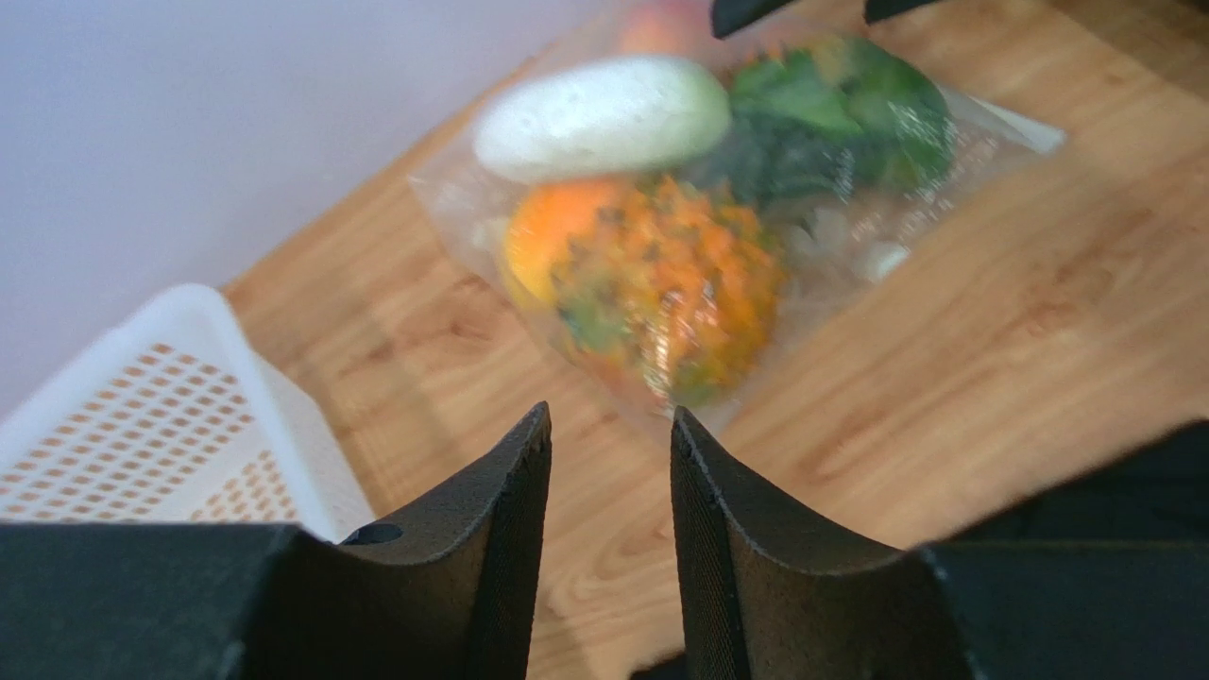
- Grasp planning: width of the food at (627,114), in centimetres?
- 5.3 centimetres.
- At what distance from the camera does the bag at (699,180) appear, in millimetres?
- 275 millimetres.
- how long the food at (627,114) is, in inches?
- 4.9 inches.
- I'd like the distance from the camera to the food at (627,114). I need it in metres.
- 0.278 metres.
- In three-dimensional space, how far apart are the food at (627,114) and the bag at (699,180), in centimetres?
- 4.5 centimetres.
